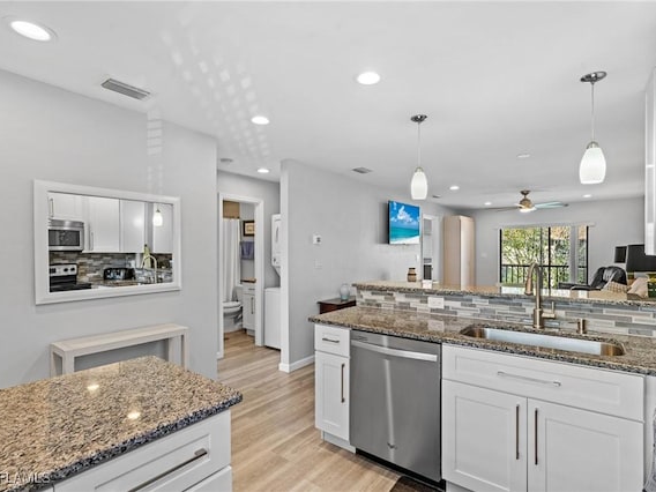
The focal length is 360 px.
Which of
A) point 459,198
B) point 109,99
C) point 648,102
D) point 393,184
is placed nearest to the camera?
point 648,102

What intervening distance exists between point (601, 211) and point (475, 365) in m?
7.55

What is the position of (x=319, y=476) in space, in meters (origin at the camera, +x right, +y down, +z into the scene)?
(-0.05, 1.43, 2.21)

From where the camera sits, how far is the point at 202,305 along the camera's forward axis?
3.23 m

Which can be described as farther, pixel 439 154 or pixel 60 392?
pixel 439 154

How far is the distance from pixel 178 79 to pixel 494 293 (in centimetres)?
246

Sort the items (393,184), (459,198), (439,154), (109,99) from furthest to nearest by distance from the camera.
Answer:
1. (459,198)
2. (393,184)
3. (439,154)
4. (109,99)

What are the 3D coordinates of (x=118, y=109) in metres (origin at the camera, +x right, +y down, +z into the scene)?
(-1.56, -1.02, 2.71)

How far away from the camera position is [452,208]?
889 cm

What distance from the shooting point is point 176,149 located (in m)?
3.06

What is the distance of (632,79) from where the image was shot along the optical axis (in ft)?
6.90

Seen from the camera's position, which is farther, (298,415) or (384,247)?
(384,247)

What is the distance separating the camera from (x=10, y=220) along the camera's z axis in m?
2.22

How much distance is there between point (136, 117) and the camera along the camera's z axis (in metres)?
2.81

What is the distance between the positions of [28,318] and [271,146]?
2373mm

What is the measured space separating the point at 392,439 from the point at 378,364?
1.51ft

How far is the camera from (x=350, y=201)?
5218 millimetres

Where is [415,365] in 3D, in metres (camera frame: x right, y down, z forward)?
(0.52, 0.71, 2.10)

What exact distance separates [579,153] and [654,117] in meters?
2.21

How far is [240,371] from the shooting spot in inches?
162

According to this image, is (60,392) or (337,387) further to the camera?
(337,387)

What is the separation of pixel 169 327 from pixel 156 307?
196 millimetres

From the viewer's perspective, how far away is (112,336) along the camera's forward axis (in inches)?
101
